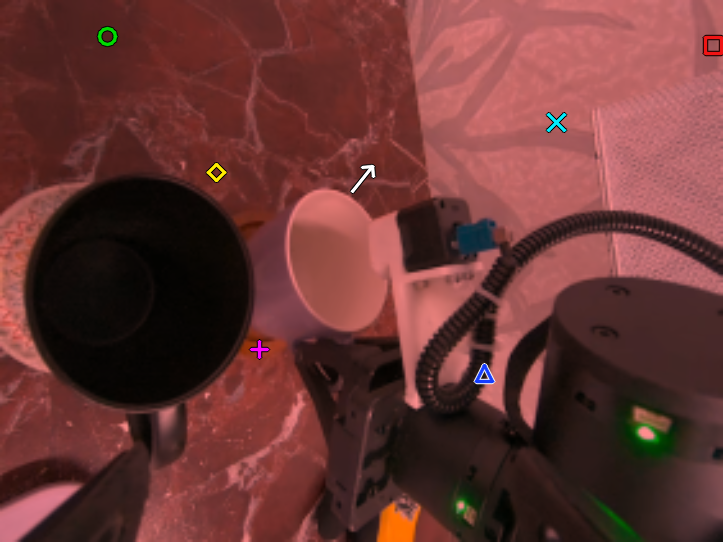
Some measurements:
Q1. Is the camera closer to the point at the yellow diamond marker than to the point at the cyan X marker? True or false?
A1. true

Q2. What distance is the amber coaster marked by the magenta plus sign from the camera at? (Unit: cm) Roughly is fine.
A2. roughly 29 cm

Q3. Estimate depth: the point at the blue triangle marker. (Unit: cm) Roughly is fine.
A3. roughly 18 cm

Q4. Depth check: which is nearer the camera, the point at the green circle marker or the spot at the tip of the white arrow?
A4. the point at the green circle marker

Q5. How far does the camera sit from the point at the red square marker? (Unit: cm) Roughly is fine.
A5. roughly 39 cm

